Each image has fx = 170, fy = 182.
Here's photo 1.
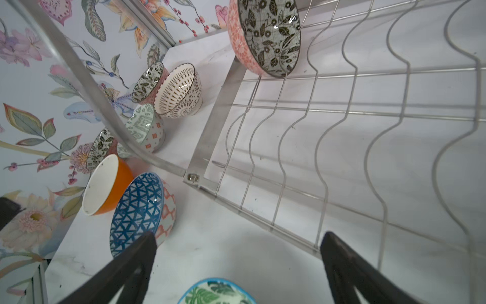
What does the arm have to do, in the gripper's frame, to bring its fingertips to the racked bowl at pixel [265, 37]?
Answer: 4.6 centimetres to the right; 10.6 centimetres up; 22.6 centimetres forward
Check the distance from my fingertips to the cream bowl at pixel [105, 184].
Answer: about 41.6 centimetres
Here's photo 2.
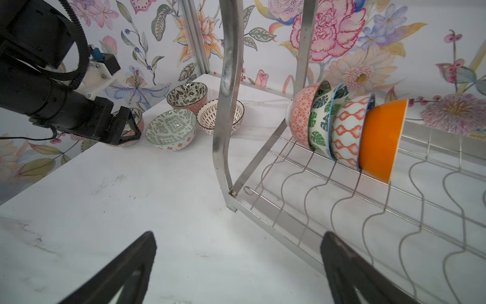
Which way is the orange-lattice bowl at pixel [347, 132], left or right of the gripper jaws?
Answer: right
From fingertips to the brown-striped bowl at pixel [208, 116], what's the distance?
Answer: about 36.9 centimetres
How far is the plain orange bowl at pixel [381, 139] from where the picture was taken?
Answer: about 22.3 centimetres
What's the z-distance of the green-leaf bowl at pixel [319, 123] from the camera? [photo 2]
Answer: about 26.0 centimetres
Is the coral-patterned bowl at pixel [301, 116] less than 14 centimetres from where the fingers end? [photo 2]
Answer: no
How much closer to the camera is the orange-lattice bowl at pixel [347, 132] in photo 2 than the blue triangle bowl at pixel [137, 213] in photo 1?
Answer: 5.3 centimetres
